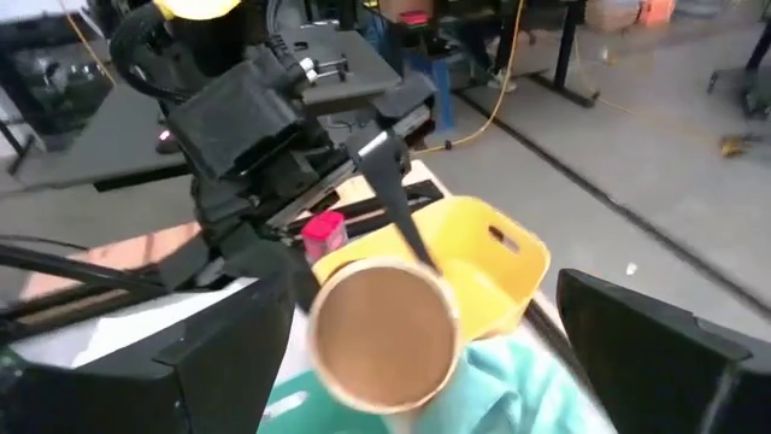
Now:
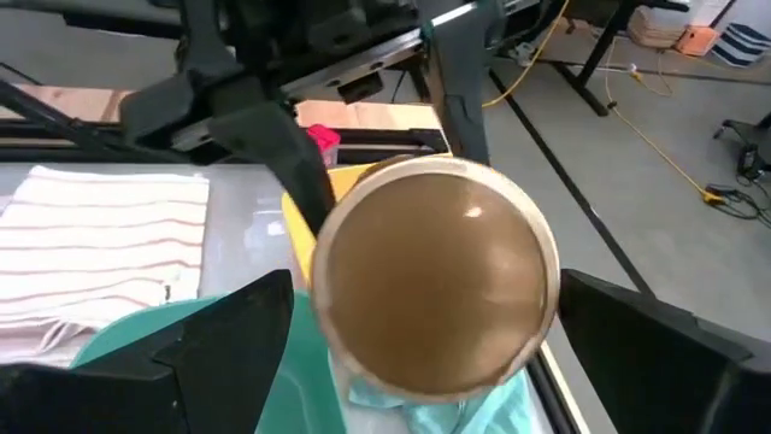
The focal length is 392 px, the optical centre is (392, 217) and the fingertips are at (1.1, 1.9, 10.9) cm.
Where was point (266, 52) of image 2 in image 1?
[251, 205]
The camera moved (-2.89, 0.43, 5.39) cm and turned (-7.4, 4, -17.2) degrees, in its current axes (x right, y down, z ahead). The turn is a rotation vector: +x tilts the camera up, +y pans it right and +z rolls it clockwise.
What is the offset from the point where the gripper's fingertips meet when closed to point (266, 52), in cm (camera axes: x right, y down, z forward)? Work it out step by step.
In image 1: (251, 205)
Lens distortion: small
With the camera's turn undone = (251, 205) rotated by (7.4, -4, 17.2) degrees = (235, 106)
Shift in y = 106 - 52 = 54 px
Pixels from centre = 106 - 217 = -111 px
Depth = (focal length * move down - pixels from centre * move ahead) / shift = (392 * 0.43 - (-111) * 5.39) / 54 = (168.56 - (-598.29)) / 54 = 766.85 / 54 = 14.2 cm
Right of the camera = (x - centre x) * depth / focal length = (266 - 392) * 14.2 / 392 = -4.6 cm
Down from the camera = (y - centre y) * depth / focal length = (52 - 217) * 14.2 / 392 = -6.0 cm
From the fingertips = (right, down, depth) - fingertips = (-4.6, -6.0, 14.2) - (1.1, 1.9, 10.9) = (-5.7, -7.9, 3.3) cm
Between the fingers? no
